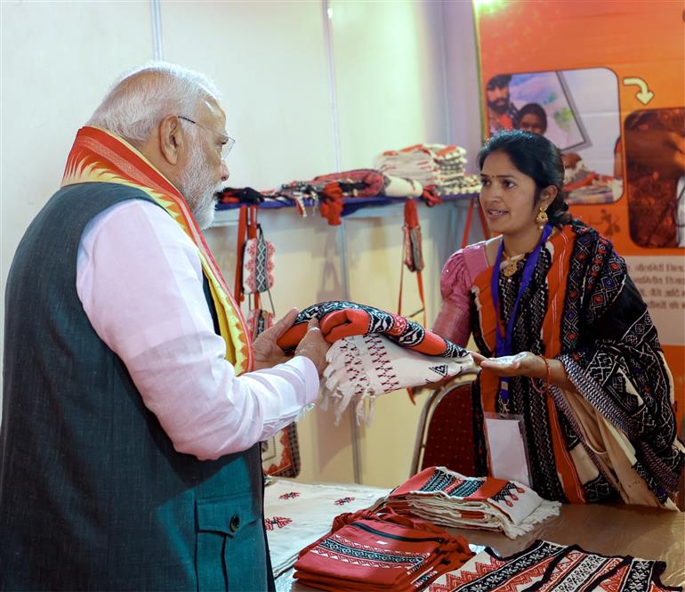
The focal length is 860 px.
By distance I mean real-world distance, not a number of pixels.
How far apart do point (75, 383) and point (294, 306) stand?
8.43ft

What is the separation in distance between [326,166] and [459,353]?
7.37 ft

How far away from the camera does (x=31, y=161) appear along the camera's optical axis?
2543 millimetres

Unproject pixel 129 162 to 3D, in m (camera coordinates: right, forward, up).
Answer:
(-0.35, 1.41, 0.22)

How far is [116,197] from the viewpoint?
1303mm

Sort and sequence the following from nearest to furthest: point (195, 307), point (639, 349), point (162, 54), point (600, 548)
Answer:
point (195, 307) → point (600, 548) → point (639, 349) → point (162, 54)

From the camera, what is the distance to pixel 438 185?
447 cm

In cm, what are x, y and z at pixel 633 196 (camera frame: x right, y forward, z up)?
(153, 452, 52)

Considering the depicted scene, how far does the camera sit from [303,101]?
393cm

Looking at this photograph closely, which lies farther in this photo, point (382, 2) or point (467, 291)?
point (382, 2)

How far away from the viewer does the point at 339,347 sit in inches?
69.4

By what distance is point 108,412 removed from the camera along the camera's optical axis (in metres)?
1.31

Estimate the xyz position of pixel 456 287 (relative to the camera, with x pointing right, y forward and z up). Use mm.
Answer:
(357, 2701, 25)

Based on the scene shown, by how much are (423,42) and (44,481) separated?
4.40 metres

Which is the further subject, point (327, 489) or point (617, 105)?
point (617, 105)

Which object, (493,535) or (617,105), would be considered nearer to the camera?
(493,535)

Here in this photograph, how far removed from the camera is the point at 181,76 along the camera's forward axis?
1.50m

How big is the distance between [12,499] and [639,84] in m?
4.01

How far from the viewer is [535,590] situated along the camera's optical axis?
5.56 feet

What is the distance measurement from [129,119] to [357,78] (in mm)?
3106

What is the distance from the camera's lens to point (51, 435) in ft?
4.35

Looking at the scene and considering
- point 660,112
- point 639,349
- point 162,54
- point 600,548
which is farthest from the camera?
point 660,112

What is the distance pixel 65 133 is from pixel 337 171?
5.77 feet
